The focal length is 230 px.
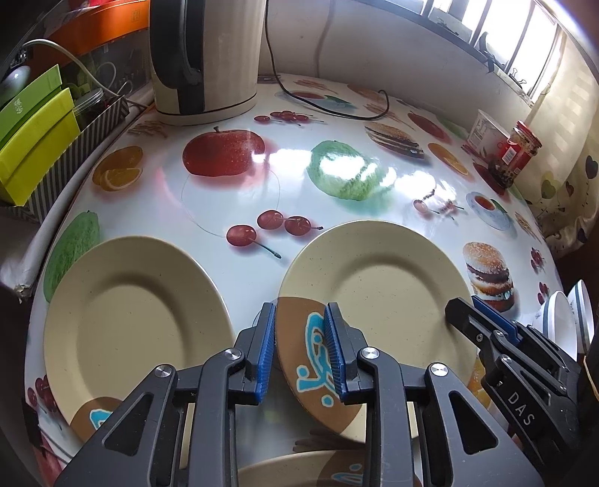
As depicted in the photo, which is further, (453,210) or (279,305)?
(453,210)

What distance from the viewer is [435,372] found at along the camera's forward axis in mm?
61

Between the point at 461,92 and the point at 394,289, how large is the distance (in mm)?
568

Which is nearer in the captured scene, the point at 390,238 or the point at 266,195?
the point at 390,238

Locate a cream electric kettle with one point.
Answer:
(206, 60)

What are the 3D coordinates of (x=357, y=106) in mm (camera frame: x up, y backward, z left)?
(234, -312, -97)

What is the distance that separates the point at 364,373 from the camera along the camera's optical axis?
71mm

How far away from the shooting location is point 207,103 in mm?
206

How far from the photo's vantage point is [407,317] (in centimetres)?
13.7

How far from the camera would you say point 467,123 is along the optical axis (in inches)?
16.27

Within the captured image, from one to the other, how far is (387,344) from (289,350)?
0.210ft

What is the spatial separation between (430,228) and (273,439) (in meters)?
0.213

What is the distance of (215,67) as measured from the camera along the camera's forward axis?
0.173 meters

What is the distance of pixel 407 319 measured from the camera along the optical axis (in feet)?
0.447

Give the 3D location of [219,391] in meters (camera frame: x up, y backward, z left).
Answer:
(-0.043, -0.058, 0.024)

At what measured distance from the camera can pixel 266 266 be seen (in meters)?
0.150

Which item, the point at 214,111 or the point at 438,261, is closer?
the point at 438,261

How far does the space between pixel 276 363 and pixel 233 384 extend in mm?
58
